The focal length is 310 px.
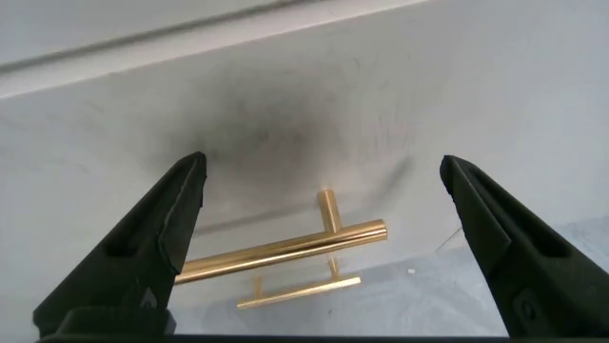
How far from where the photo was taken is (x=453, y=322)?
1.704ft

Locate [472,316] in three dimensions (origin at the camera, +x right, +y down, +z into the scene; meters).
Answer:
(0.286, 0.241, 0.519)

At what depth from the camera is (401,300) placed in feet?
1.791

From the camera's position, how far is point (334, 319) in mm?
551

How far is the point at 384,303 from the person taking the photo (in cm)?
54.8

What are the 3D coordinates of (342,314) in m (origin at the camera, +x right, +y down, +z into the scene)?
(0.070, 0.252, 0.551)

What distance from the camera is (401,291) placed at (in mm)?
553

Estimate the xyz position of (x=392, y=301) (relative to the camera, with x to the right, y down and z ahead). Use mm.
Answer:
(159, 227, 547)

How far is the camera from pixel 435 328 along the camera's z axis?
520mm

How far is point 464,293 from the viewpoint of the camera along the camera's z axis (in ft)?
1.758

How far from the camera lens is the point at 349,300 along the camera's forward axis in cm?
56.0

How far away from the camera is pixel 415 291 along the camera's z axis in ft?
1.802
